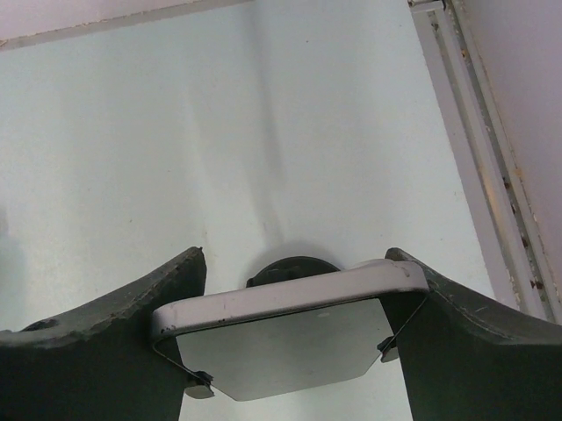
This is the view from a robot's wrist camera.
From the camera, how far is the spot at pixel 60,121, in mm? Somewhere near 401 millimetres.
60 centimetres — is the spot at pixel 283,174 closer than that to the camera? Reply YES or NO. YES.
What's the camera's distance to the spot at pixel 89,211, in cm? It's 37.9 centimetres away.
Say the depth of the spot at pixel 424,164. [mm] 367 millimetres from the camera.
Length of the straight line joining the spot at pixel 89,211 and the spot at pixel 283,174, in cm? Somewhere around 19.5 centimetres.
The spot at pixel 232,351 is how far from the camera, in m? 0.110 metres.
